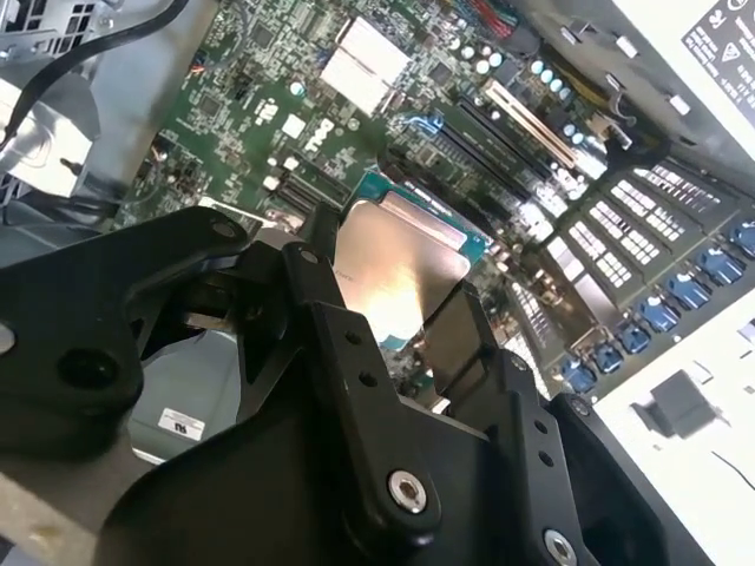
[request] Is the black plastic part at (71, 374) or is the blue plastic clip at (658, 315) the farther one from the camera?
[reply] The blue plastic clip
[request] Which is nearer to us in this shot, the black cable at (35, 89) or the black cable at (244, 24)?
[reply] The black cable at (35, 89)
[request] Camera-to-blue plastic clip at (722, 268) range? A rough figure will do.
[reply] 10 in
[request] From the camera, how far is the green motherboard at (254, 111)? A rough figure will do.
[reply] 13 in
